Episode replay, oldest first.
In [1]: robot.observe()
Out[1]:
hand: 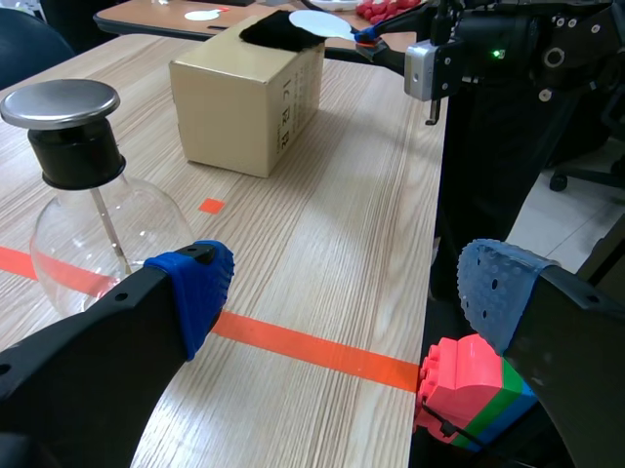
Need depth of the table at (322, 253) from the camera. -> 12.8 in
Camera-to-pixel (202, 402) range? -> 9.2 in
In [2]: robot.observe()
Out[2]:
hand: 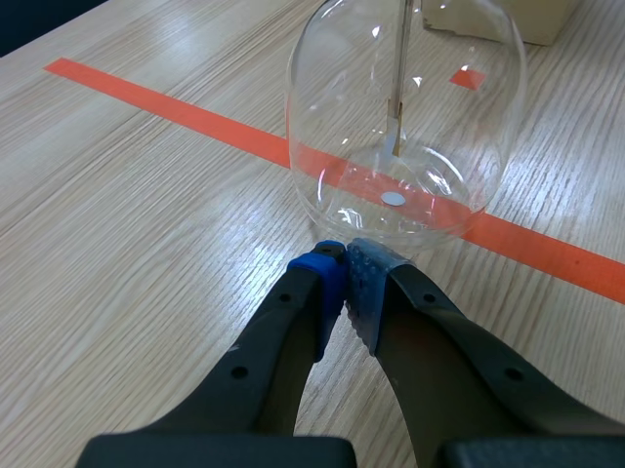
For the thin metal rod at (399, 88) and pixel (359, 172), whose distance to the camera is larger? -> Pixel (359, 172)
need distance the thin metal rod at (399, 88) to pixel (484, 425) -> 4.9 in
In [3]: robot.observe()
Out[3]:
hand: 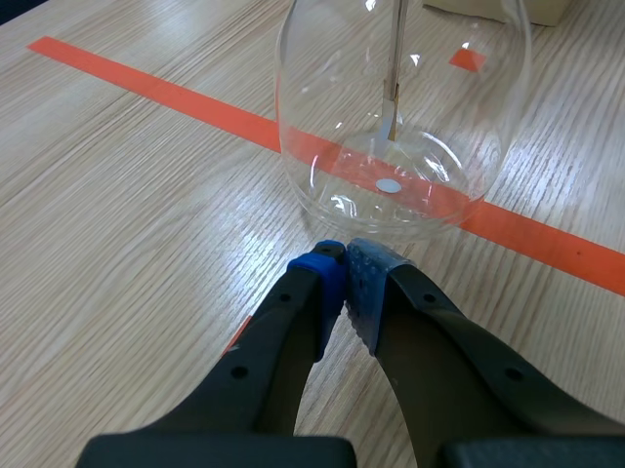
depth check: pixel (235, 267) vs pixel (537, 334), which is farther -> Pixel (235, 267)
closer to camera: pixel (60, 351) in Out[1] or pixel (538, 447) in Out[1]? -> Pixel (60, 351) in Out[1]
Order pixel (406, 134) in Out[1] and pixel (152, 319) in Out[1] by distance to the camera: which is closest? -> Pixel (152, 319) in Out[1]
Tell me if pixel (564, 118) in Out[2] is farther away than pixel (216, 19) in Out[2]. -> No
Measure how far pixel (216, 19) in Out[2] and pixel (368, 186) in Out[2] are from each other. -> 10.0 in
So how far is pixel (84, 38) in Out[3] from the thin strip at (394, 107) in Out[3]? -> 11.6 in
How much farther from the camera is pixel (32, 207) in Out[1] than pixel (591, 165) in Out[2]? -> 6.3 in
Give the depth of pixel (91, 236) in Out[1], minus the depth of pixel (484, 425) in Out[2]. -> 5.6 in
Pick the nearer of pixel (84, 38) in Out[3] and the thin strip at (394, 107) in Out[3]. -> The thin strip at (394, 107) in Out[3]
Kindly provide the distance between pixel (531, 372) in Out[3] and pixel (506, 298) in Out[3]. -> 2.9 in
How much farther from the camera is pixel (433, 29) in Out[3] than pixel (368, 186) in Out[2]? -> 2.4 in
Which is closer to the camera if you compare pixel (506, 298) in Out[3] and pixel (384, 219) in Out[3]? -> Pixel (506, 298) in Out[3]
